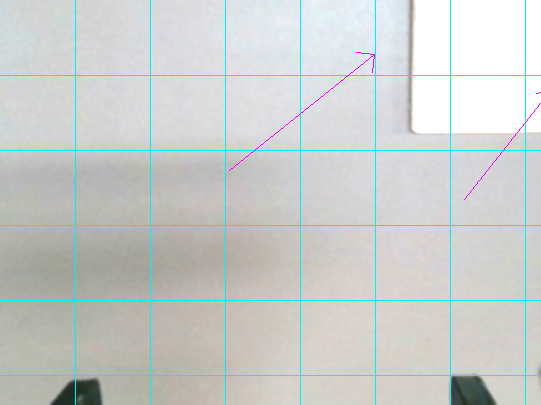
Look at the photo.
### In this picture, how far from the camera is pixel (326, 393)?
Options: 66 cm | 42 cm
66 cm

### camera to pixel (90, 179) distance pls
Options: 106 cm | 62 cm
62 cm

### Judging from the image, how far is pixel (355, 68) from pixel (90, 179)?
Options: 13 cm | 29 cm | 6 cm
29 cm

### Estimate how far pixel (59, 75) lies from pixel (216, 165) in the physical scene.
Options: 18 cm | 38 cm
18 cm

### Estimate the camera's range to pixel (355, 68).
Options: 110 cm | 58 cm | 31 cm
58 cm

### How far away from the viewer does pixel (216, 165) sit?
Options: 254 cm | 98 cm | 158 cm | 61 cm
61 cm

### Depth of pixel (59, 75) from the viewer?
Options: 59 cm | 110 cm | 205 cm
59 cm

